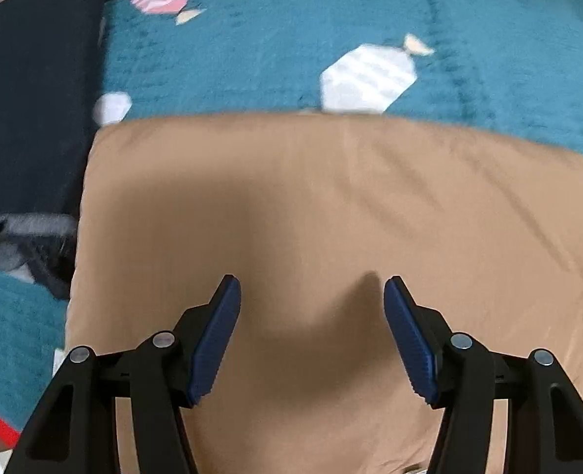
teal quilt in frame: 1
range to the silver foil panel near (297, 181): Not in frame
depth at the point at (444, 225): 14 centimeters
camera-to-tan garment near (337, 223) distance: 15 centimeters
